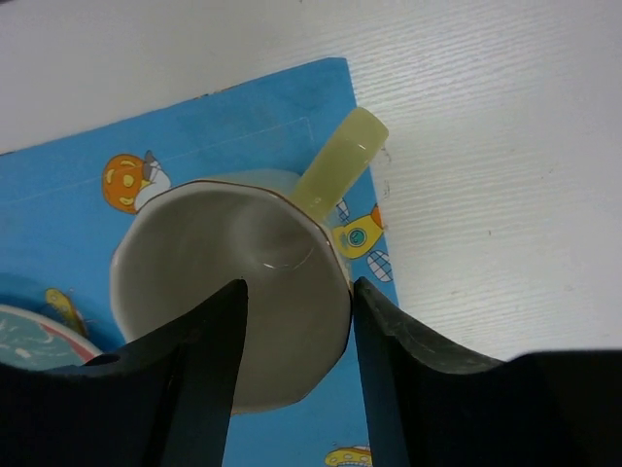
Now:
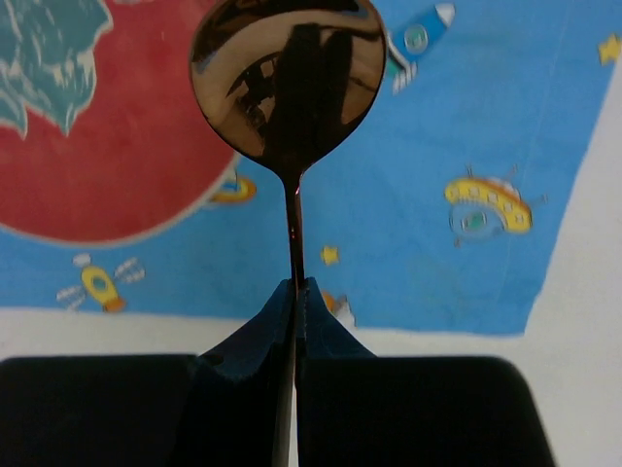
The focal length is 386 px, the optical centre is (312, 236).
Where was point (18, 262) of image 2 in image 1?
out of view
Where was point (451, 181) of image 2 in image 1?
[327, 453]
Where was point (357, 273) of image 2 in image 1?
out of view
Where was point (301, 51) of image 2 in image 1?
out of view
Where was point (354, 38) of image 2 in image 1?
out of view
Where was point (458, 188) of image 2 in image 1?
[335, 456]
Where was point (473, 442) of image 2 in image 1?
on the gripper
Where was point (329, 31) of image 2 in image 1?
out of view
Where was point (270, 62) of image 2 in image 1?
out of view
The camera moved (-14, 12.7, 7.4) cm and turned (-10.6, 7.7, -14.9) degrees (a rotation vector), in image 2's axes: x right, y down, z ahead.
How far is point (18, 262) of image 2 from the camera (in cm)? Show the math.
Match in image 1: out of view, so can't triangulate
Depth: about 25.1 cm
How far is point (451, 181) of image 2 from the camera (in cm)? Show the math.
Match in image 1: (327, 453)
Lens distortion: small
With the camera's turn undone = (327, 453) rotated by (10.6, -7.7, 14.9) degrees = (232, 360)
Disparity in x = 232 - 451 = -219 px
Pixels from centre = 232 - 312 = -80 px
Depth = (focal length * move right - pixels from centre * move ahead) / disparity = (386 * (-14) - (-80) * 7.4) / (-219) = (-5404 - (-592)) / (-219) = -4812 / (-219) = 22.0 cm
